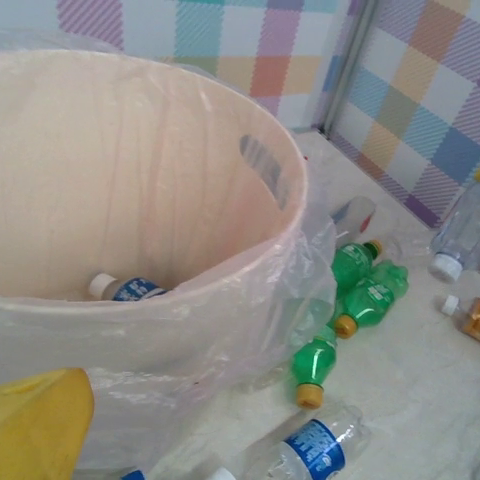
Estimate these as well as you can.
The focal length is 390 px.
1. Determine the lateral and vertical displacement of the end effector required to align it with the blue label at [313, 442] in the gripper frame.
Roughly 2.8 cm to the right and 27.2 cm down.
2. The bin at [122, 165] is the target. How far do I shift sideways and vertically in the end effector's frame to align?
To center the bin at [122, 165] on the tool axis, the gripper moves 16.2 cm to the left and 3.1 cm down.
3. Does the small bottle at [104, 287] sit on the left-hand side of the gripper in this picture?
Yes.
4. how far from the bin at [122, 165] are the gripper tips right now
I estimate 35.9 cm.
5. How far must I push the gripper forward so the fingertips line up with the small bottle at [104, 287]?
32.1 cm in the pointing direction.
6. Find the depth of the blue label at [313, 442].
Estimated at 38.2 cm.
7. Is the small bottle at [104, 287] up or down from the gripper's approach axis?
For pointing at the small bottle at [104, 287], the required vertical shift in the gripper's frame is down.
